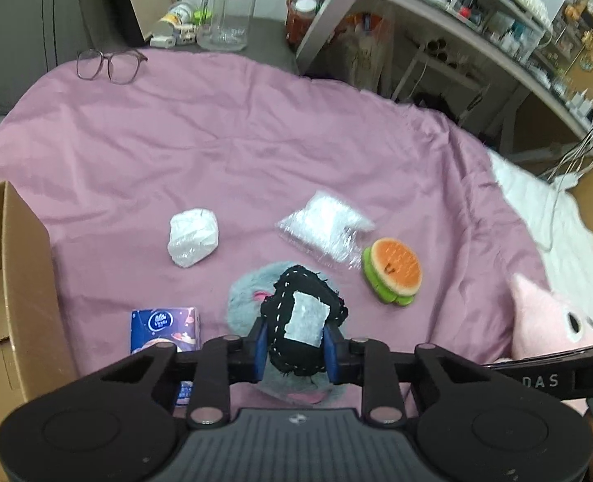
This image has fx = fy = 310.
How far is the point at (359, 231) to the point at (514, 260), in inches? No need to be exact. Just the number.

11

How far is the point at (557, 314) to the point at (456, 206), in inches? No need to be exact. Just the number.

8

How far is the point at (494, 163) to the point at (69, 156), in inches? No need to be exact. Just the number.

29

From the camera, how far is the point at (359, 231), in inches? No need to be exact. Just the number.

12

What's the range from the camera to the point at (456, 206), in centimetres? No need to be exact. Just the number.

37

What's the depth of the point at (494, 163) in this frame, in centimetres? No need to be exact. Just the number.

54

